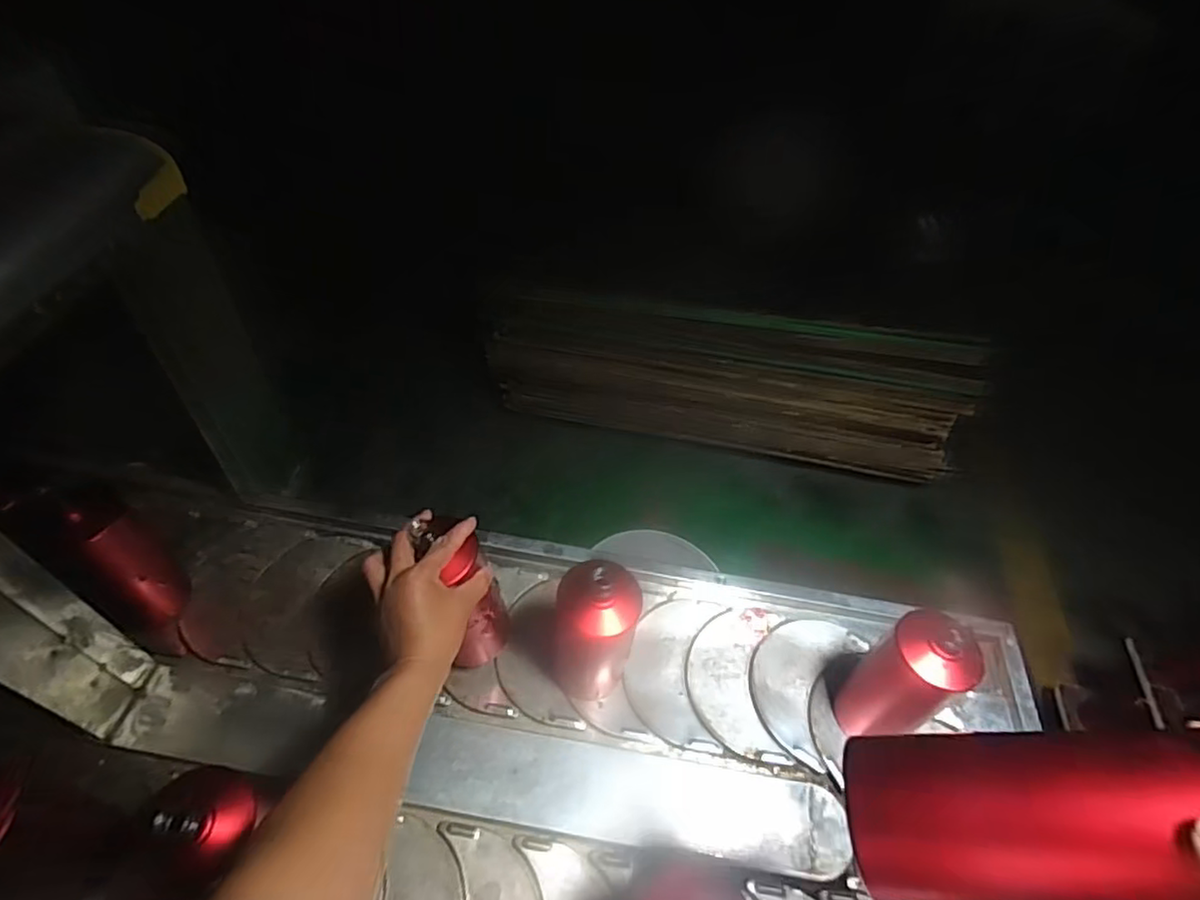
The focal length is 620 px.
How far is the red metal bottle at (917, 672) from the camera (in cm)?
67.1
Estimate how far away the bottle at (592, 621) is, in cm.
66.6
